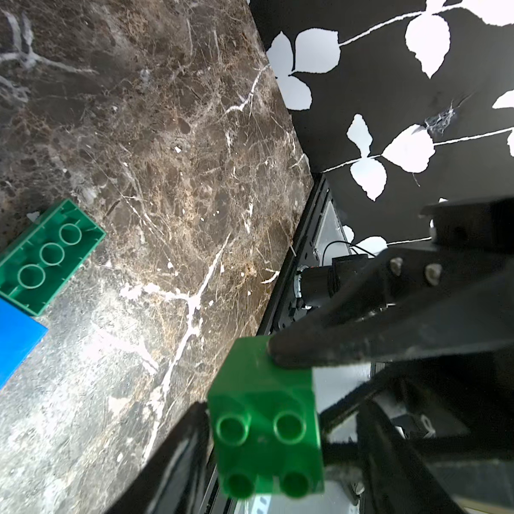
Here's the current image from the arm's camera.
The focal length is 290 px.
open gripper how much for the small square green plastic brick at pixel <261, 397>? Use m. ~0.029 m
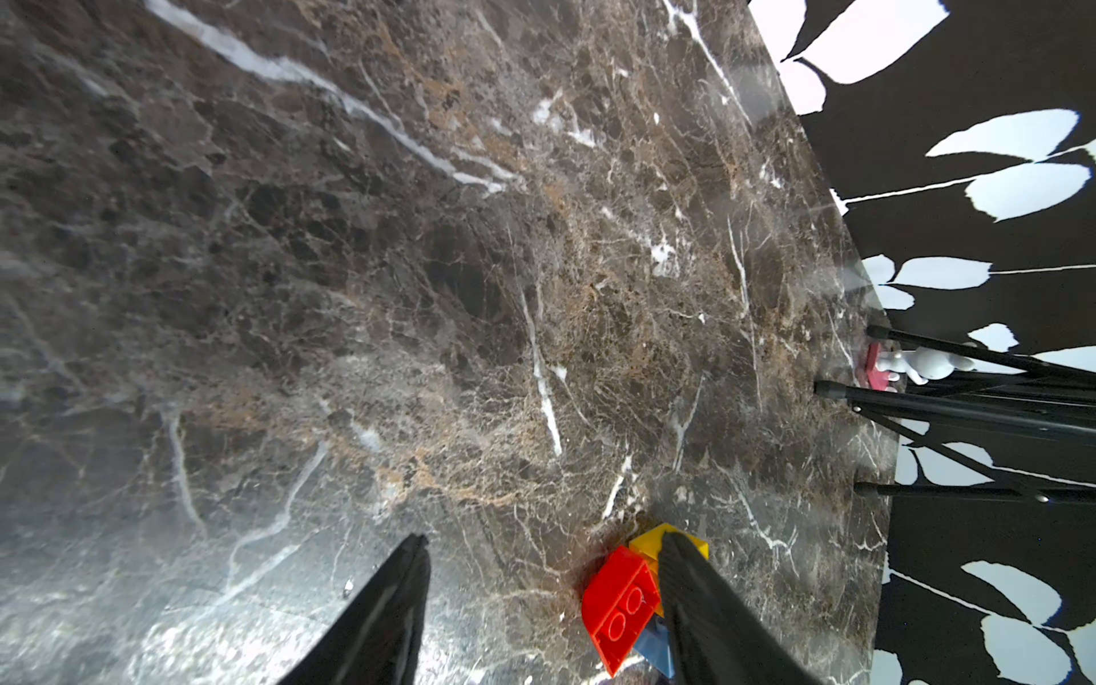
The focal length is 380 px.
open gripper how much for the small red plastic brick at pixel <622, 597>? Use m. ~0.040 m
